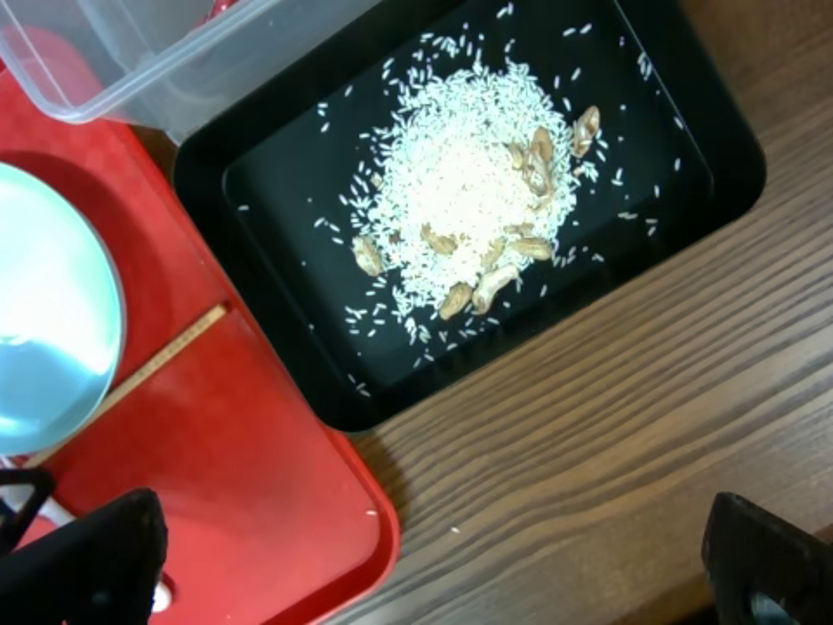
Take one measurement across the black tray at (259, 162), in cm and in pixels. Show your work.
Actual span ≈ 27.5 cm
Edge pixels: (242, 295), (692, 32)
Span in the image = √((692 − 242)² + (295 − 32)²) = 521 px
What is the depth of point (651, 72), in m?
0.312
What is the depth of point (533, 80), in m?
0.317
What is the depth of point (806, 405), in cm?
33.1
